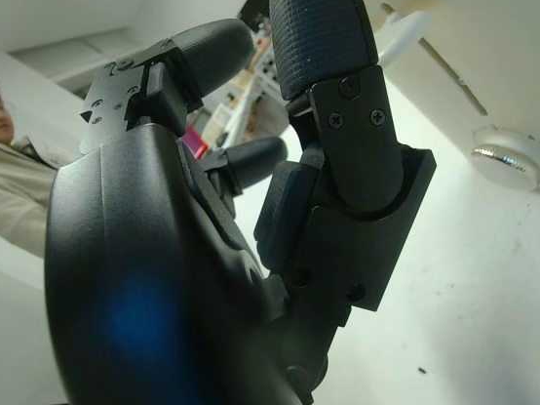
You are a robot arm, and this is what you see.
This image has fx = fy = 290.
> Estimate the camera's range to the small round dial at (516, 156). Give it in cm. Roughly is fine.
~12 cm
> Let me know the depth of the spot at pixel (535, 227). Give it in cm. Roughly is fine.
~15 cm
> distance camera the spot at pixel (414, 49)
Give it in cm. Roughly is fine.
~12 cm
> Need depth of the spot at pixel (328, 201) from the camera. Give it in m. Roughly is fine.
~0.07 m
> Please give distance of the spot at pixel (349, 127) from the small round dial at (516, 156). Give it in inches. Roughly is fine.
~4 in
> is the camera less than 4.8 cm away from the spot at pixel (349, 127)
No
